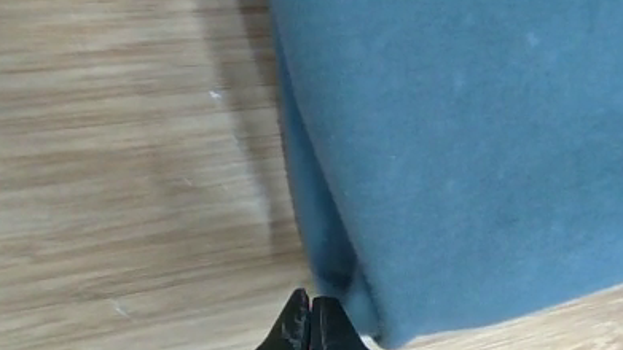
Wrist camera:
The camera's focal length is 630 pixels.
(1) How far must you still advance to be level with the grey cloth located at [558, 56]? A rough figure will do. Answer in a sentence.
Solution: The along-axis distance from the fingertips to the grey cloth located at [558, 56] works out to 0.03 metres.
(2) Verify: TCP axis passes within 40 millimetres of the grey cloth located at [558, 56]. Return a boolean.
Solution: false
